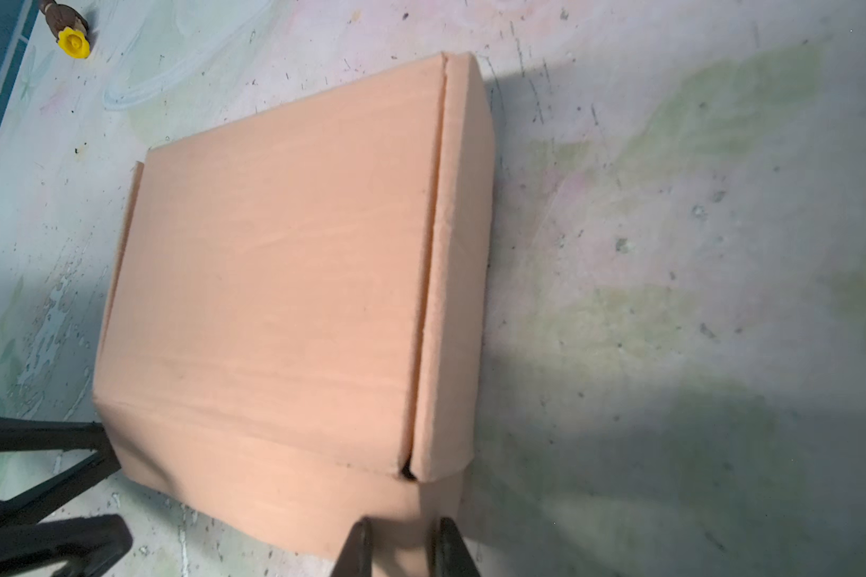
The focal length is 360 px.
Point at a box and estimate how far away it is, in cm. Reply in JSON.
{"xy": [285, 378], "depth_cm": 10.4}
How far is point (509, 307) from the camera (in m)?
0.12
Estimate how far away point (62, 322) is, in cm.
27.7
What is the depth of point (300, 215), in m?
0.11
